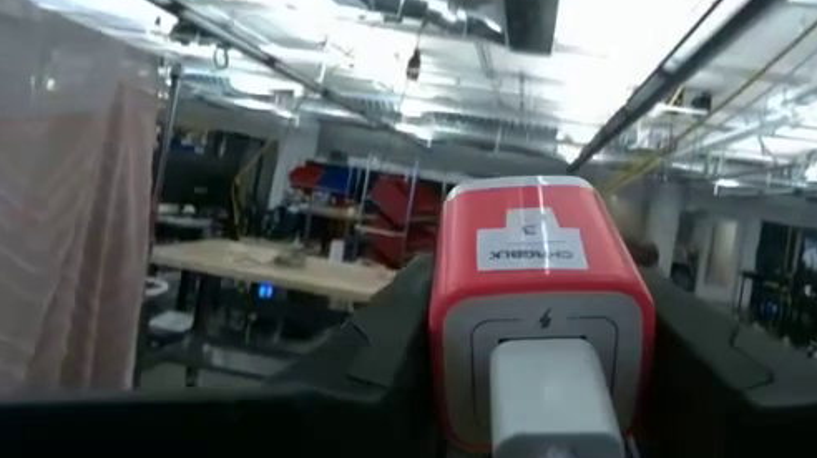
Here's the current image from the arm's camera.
<question>Taking min over x of the image's centre point and the red charger, which would be picked, the centre or the object?</question>
<answer>The centre</answer>
<question>If a scanner read this picture from top to bottom, which of the red charger or the white charger block seen at x=552, y=405 would get scanned last?</question>
<answer>The white charger block</answer>
<question>Would the red charger sit on the right once the photo is rotated through 180 degrees?</question>
<answer>No</answer>
